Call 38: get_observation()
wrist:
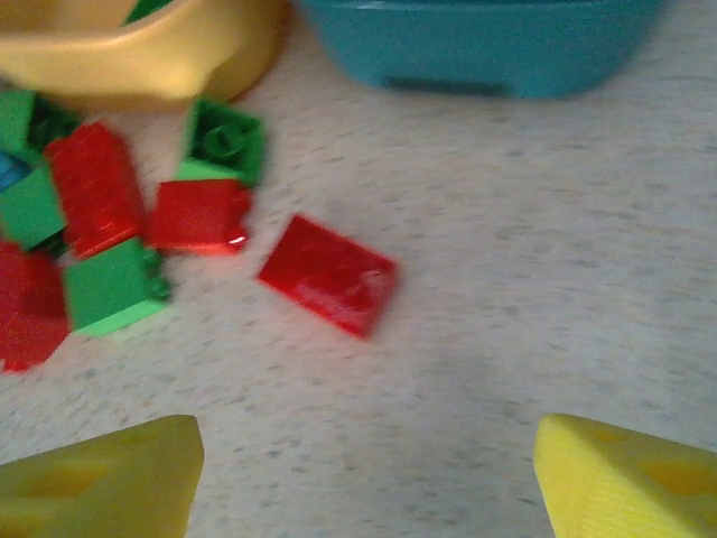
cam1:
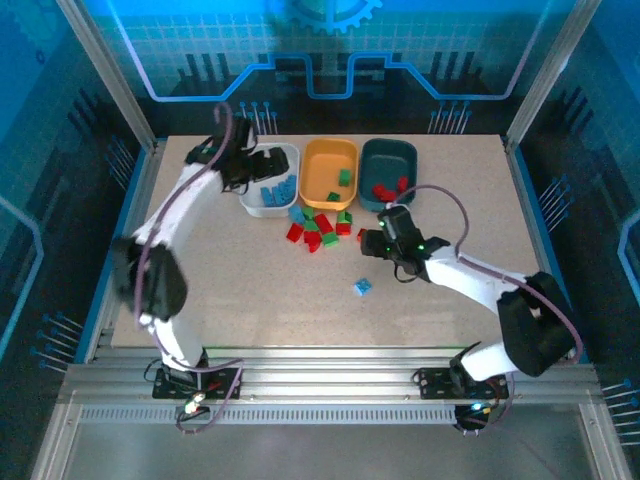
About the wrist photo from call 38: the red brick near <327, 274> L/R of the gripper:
Left.
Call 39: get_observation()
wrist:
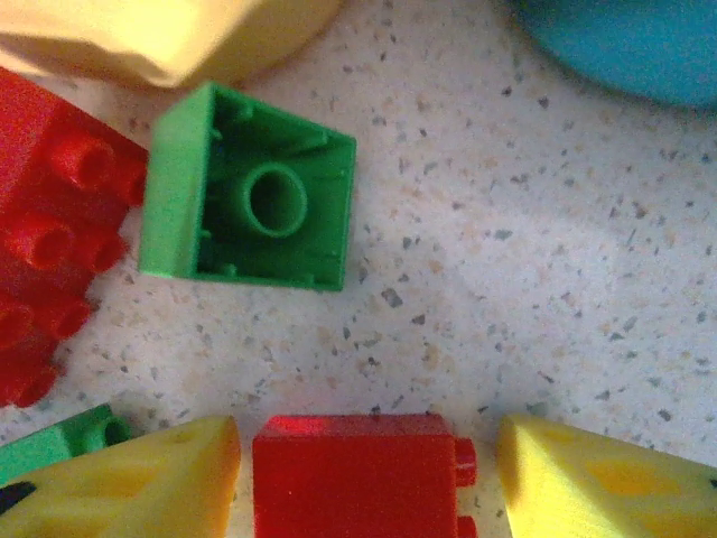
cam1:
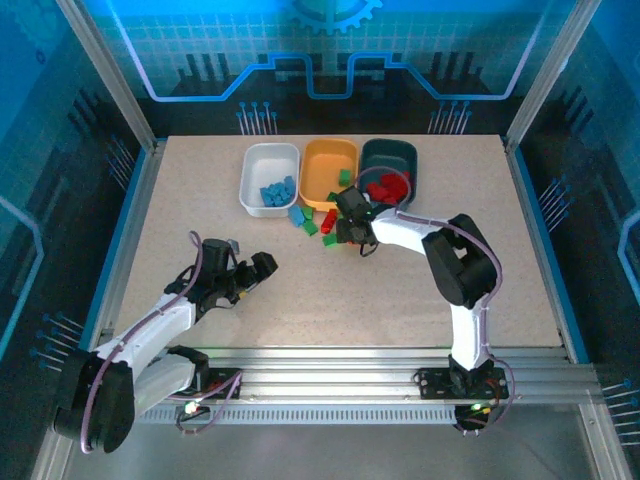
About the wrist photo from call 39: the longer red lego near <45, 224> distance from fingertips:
73 millimeters.
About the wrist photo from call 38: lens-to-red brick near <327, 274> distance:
166 millimeters.
